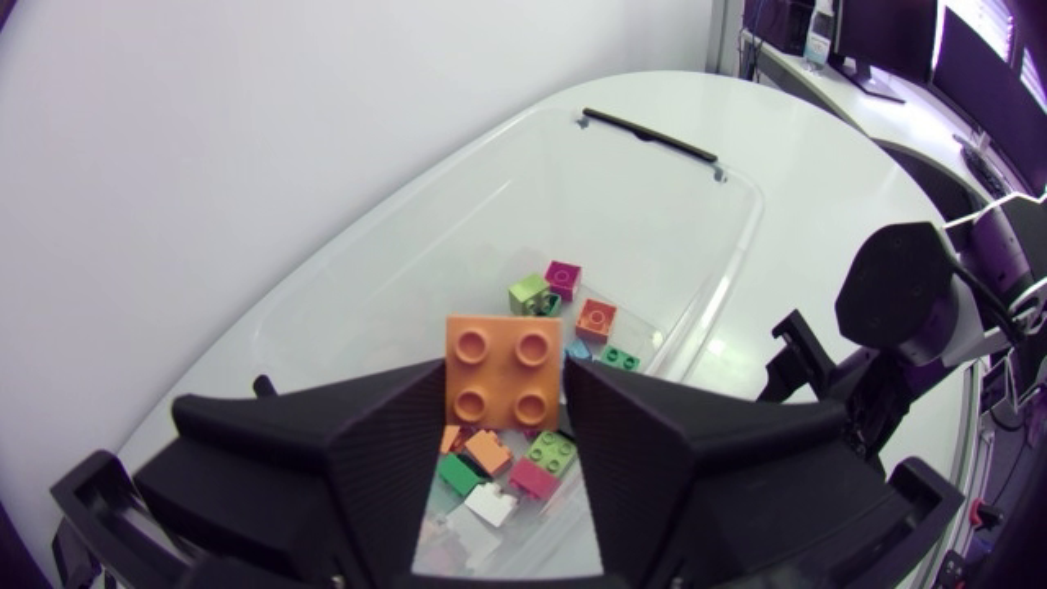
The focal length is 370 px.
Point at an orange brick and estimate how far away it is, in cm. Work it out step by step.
Position in the image: (503, 350)
Edges: (501, 427), (504, 317)
Span in the image = sqrt((504 - 501)^2 + (427 - 317)^2) = 110 px
Actual span: about 3.0 cm
Distance = focal length * actual span / span in the image = 370 * 3.0 / 110 = 10.1 cm
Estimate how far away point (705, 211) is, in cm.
22.9
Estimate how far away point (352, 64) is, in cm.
38.5
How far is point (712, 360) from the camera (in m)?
0.303
